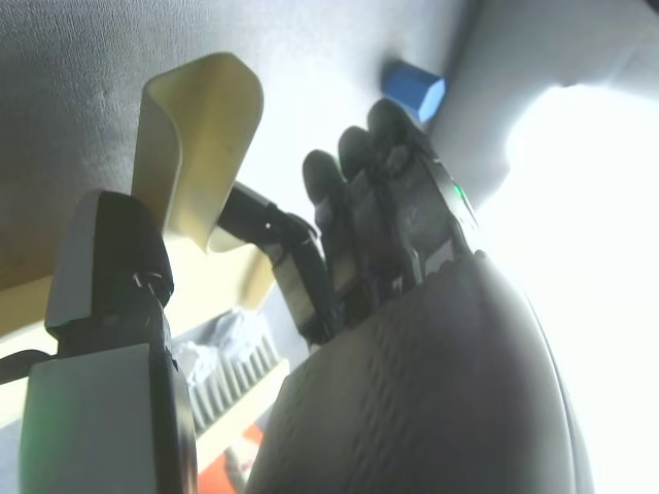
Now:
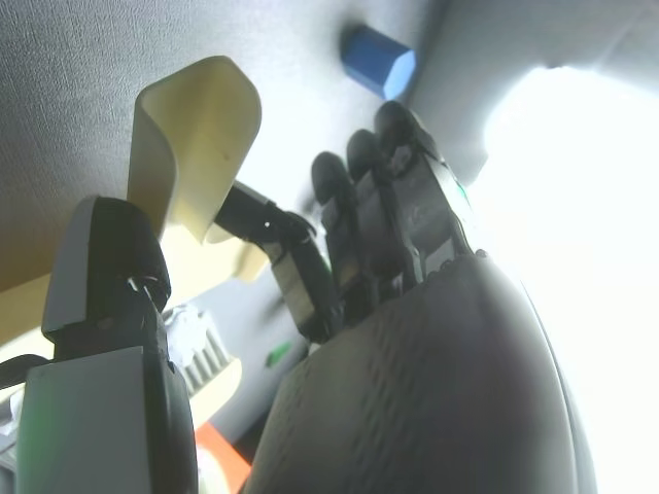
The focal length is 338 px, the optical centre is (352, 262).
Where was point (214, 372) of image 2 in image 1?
[266, 370]
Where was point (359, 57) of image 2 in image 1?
[398, 87]
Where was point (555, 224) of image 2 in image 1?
[577, 227]
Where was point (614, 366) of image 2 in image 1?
[643, 364]
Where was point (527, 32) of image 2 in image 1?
[542, 56]
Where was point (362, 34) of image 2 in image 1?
[399, 68]
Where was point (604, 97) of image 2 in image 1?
[616, 109]
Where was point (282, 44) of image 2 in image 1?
[337, 81]
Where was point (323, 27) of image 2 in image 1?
[369, 65]
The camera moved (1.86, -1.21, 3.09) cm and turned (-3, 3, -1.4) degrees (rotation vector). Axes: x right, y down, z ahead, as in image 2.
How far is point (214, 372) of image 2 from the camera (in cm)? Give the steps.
In image 1: (266, 370)
Lens distortion: small
With the camera's turn undone = (266, 370) rotated by (3, -3, 1.4) degrees = (246, 350)
Parallax in x = 246 - 214 = 32 px
Pixels from centre = 246 - 352 = -106 px
Depth = (focal length · move right - pixels from centre · move ahead) / parallax = (338 · 1.86 - (-106) · 3.09) / 32 = (628.68 - (-327.54)) / 32 = 956.22 / 32 = 29.9 cm
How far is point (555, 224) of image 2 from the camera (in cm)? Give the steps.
In image 1: (577, 227)
Lens distortion: small
With the camera's turn undone = (577, 227) rotated by (3, -3, 1.4) degrees = (555, 216)
Parallax in y = 216 - 224 = -8 px, too small to triangulate
Depth ≈ 32.4 cm
